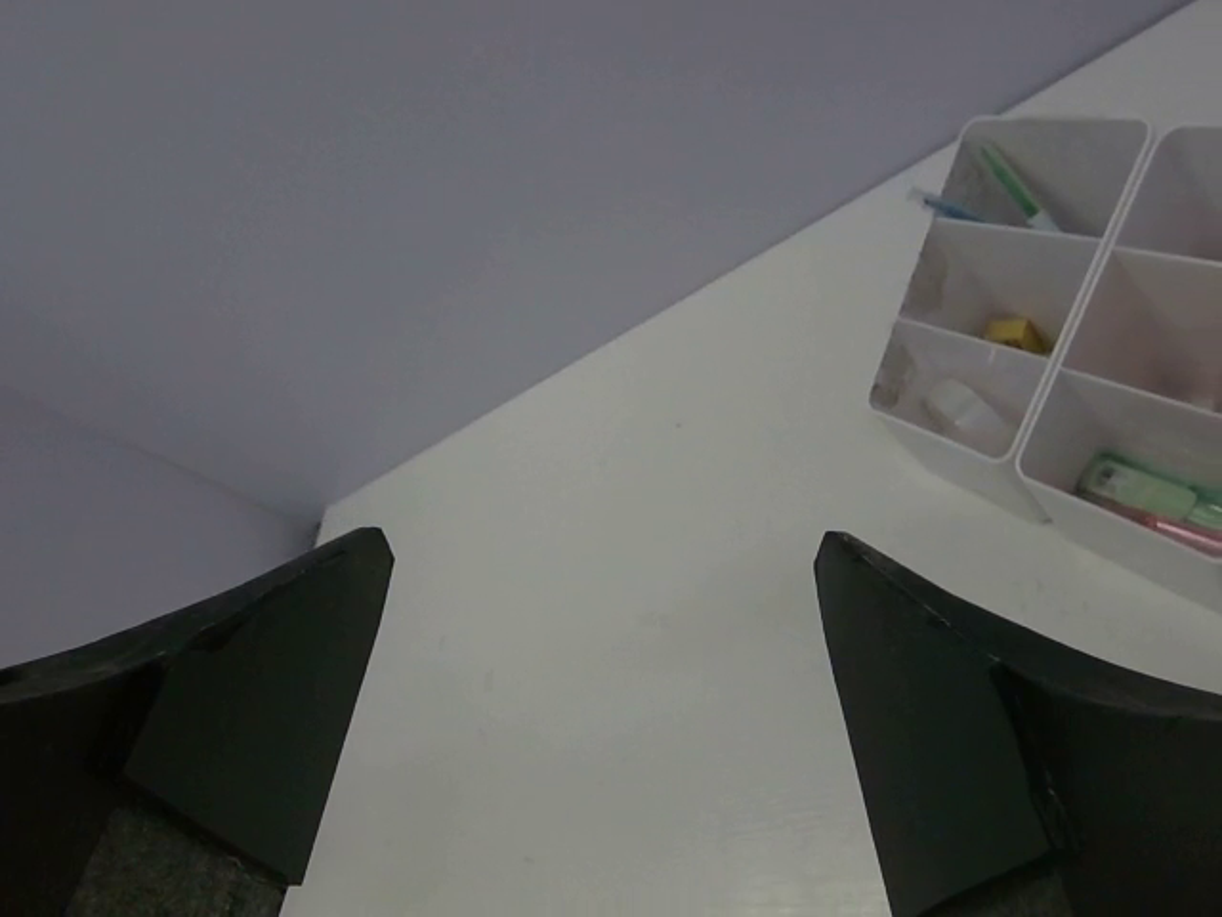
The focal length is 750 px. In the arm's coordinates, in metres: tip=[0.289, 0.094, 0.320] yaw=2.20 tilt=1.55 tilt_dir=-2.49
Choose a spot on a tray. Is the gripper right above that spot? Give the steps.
Tray: pixel (1098, 249)
Going straight down, the gripper lands at: (1062, 822)
Offset right in the picture: about 0.114 m
Offset up in the picture: about 0.193 m
Picture right, in the arm's axes = (cos(yaw), sin(yaw)) = (cos(2.20), sin(2.20)) = (-0.589, 0.808)
Picture up, in the arm's axes = (-sin(yaw), cos(yaw)) = (-0.808, -0.589)
Move = offset right * picture right + offset up * picture up = 0.114 * (-0.589, 0.808) + 0.193 * (-0.808, -0.589) = (-0.223, -0.022) m
New position = tip + move = (0.289, 0.094) + (-0.223, -0.022) = (0.066, 0.072) m
Length of the move = sqrt((-0.223)^2 + (-0.022)^2) = 0.224 m
Lined up (within 0.02 m)? 0.224 >= 0.02, so no
